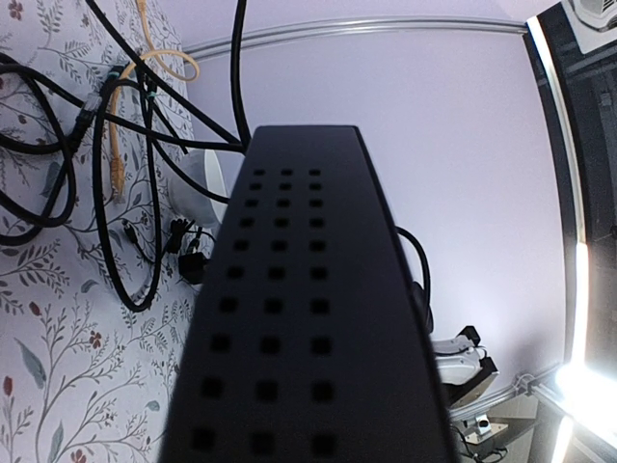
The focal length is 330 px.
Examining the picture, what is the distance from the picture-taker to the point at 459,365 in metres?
0.383

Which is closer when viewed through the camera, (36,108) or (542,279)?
(36,108)

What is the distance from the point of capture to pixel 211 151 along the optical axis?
44.4 centimetres

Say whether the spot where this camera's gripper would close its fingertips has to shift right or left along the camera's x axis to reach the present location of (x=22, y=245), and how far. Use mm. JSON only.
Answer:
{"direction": "left", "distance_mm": 161}

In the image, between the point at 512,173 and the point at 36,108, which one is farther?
the point at 512,173

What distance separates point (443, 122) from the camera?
715mm

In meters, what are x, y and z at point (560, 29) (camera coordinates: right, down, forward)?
(1.832, -1.417, 1.563)

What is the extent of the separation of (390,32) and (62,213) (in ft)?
2.582

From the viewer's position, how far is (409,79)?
70.2 centimetres

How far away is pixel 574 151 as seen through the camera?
1539 mm

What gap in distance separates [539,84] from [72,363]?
2686 mm

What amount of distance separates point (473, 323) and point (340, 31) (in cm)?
79.4

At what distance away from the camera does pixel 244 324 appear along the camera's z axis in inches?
1.53

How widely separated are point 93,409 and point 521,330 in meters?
0.979

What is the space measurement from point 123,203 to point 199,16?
474 millimetres

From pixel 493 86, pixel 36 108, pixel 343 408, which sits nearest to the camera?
pixel 343 408

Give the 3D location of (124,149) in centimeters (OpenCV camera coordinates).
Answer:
(-18.8, -8.0, 30.0)

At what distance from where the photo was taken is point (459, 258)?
73.9 cm

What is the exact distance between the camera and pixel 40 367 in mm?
129

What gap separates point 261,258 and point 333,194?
21mm

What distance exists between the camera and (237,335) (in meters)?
0.038

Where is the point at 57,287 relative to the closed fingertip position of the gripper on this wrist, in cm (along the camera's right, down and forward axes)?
(-15.7, -1.3, 7.1)

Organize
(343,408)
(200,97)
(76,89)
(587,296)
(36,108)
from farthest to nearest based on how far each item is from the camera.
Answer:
(587,296) → (200,97) → (76,89) → (36,108) → (343,408)

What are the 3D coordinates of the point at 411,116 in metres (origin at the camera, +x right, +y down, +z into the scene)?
(0.245, -0.257, 0.708)

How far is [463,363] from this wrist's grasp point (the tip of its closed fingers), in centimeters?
38.7

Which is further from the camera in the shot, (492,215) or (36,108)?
(492,215)

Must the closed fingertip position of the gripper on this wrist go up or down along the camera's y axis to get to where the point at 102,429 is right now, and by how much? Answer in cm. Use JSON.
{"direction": "down", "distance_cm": 8.4}
